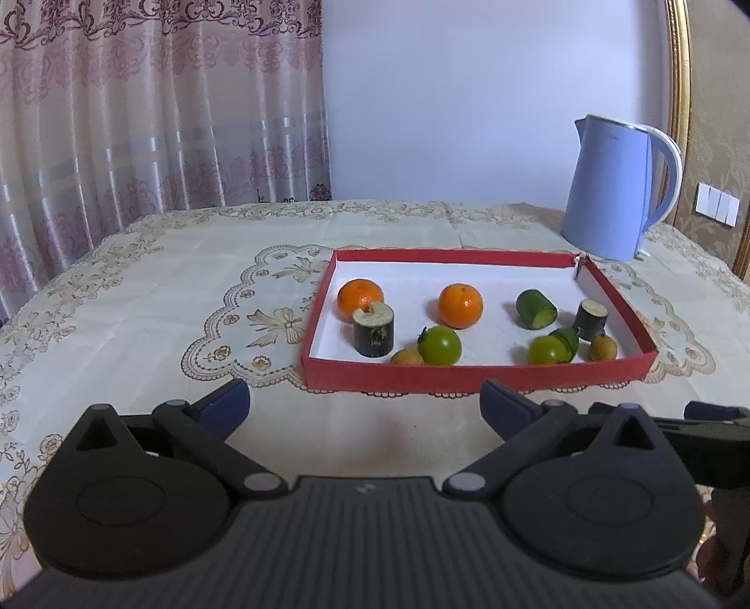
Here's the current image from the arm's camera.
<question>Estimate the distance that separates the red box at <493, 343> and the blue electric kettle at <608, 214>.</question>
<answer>13.8 inches</answer>
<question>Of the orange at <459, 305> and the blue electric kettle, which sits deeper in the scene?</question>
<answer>The blue electric kettle</answer>
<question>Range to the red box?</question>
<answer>11.9 inches</answer>
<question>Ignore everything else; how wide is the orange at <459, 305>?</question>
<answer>1.6 inches</answer>
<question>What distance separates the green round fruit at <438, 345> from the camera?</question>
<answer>10.3 inches</answer>
